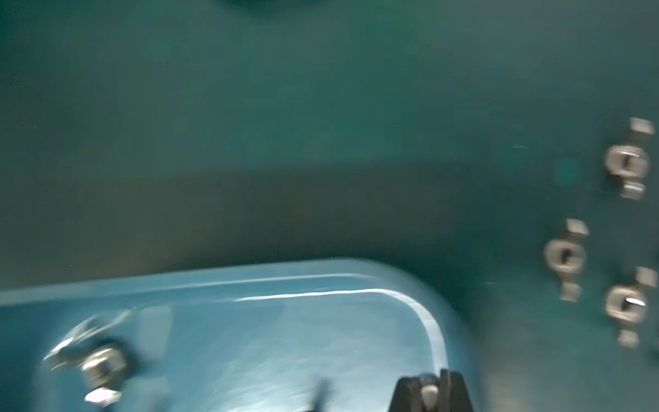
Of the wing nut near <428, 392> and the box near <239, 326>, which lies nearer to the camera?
The wing nut, by the look of it.

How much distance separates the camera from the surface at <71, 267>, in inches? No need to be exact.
Depth: 10 in.

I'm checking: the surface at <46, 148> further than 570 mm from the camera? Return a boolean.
False

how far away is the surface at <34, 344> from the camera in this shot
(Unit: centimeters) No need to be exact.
23 cm, roughly.

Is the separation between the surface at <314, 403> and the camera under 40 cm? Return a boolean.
True

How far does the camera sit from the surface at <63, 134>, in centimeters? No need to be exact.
Roughly 26 cm.

